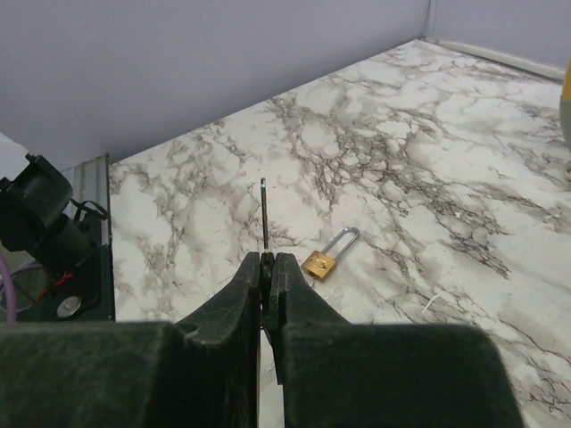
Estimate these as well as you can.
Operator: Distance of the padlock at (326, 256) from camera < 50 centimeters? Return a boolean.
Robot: True
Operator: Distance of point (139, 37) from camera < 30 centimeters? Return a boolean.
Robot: False
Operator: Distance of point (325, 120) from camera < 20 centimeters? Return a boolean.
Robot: False
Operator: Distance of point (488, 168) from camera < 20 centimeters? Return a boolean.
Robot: False
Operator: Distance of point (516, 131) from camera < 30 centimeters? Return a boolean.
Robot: False
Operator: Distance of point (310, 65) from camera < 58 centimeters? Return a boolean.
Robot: False
